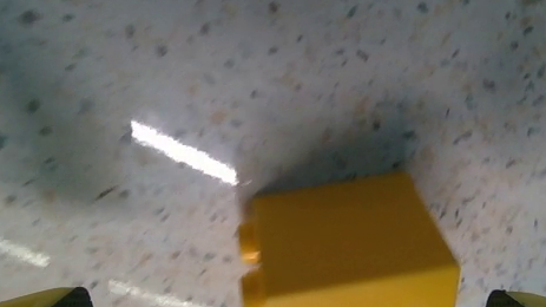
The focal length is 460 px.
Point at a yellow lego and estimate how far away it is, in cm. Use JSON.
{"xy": [350, 287], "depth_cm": 8.6}
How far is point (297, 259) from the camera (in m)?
0.093
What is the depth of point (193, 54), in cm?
9.1
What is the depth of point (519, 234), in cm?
13.0
